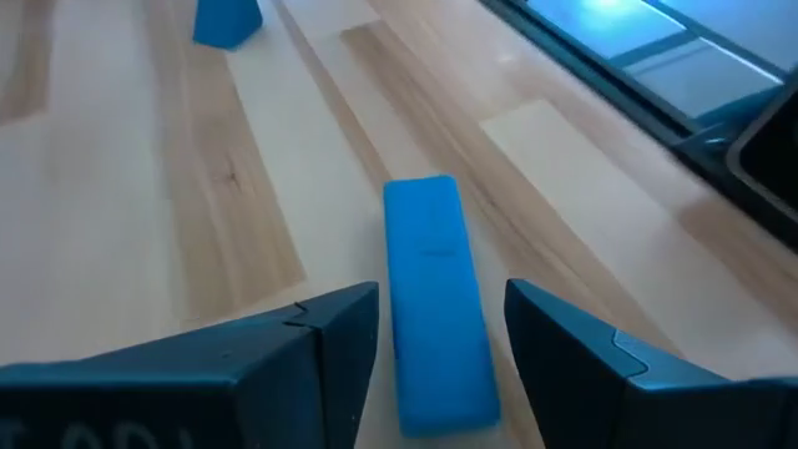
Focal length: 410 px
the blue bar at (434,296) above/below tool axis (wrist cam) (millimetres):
up by 5
